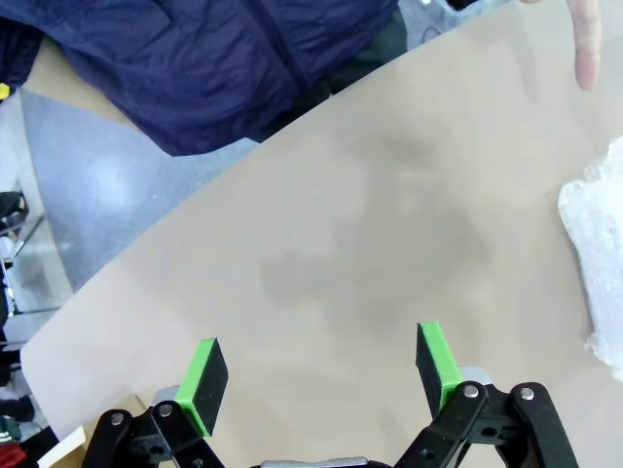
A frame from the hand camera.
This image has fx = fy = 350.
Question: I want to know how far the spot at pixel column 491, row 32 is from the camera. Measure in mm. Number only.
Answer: 249

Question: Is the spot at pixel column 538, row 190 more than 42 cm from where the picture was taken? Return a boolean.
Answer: false

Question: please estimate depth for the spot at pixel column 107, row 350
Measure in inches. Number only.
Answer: 13.6

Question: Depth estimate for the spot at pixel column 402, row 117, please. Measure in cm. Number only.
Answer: 27.0

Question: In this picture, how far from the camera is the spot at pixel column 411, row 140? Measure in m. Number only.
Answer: 0.270

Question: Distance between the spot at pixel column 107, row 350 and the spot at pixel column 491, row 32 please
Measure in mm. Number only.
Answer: 511

